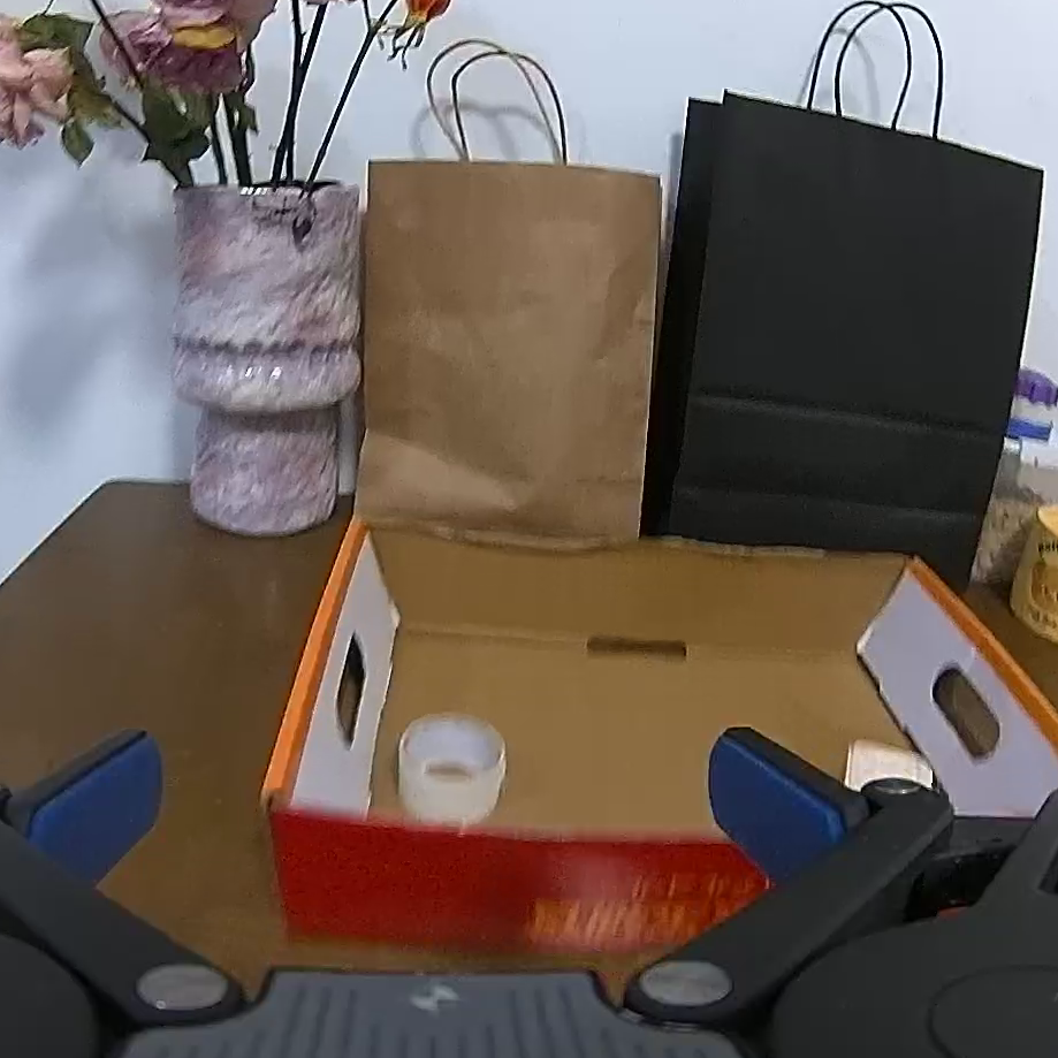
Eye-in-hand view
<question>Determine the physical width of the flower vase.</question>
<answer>0.124 m</answer>
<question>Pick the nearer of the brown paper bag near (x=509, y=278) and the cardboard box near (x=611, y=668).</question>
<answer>the cardboard box</answer>
